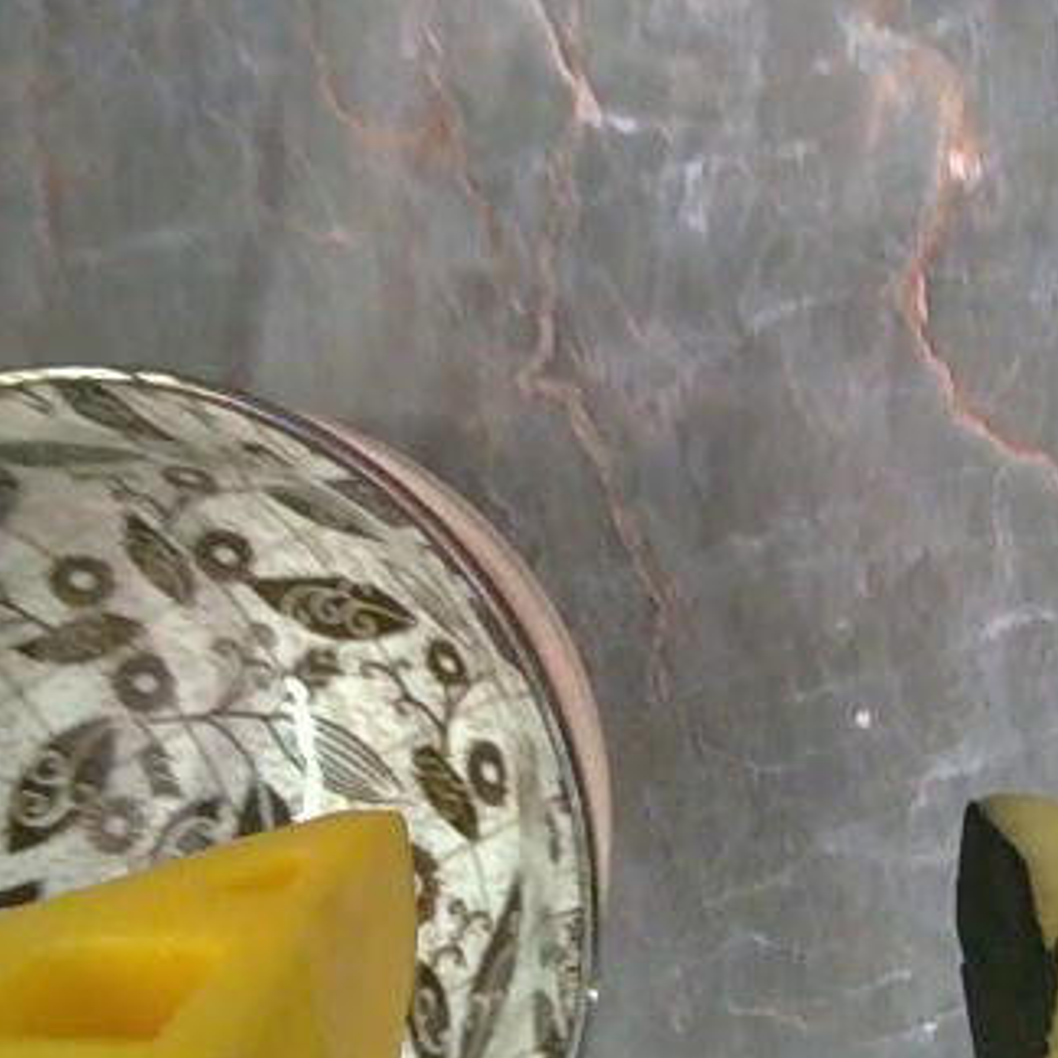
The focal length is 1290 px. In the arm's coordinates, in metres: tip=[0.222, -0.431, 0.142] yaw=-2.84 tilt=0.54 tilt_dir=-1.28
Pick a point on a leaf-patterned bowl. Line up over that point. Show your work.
Leaf-patterned bowl: at (24, 716)
Going straight down, the gripper lands at: (682, 663)
Gap right in the image ≈ -0.095 m
Gap up in the image ≈ -0.002 m
Image right, in the arm's axes = (cos(yaw), sin(yaw)) = (cos(-2.84), sin(-2.84)) = (-0.955, -0.297)
Image up, in the arm's axes = (-sin(yaw), cos(yaw)) = (0.297, -0.955)
Move = gap right * image right + gap up * image up = -0.095 * (-0.955, -0.297) + (-0.002) * (0.297, -0.955) = (0.090, 0.030) m
Goal = tip + move = (0.222, -0.431) + (0.090, 0.030) = (0.312, -0.401) m
Length of the move = sqrt(0.090^2 + 0.030^2) = 0.095 m
Lined up before moving (within 0.02 m)? 0.095 >= 0.02, so no
